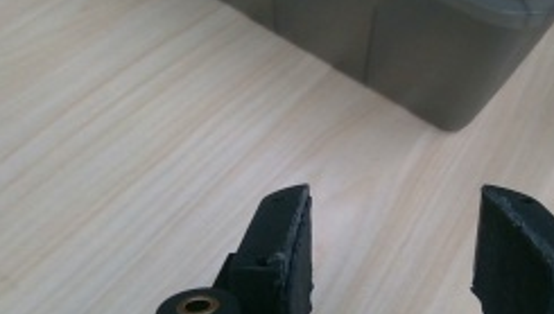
<question>What's the depth to point (405, 202) (centimeters)? Reply in plain English.</question>
<answer>Looking through the camera, point (405, 202) is about 21.1 cm away.</answer>
<question>What's the depth to point (322, 143) (centimeters)? Reply in plain English.</question>
<answer>Looking through the camera, point (322, 143) is about 23.1 cm away.</answer>
<question>What's the depth to point (136, 136) (centimeters)? Reply in plain English.</question>
<answer>Looking through the camera, point (136, 136) is about 23.4 cm away.</answer>
<question>What's the depth to point (150, 127) (centimeters)? Reply in plain English.</question>
<answer>Looking through the camera, point (150, 127) is about 23.7 cm away.</answer>
<question>What's the depth to point (426, 19) (centimeters)? Reply in plain English.</question>
<answer>Looking through the camera, point (426, 19) is about 19.4 cm away.</answer>
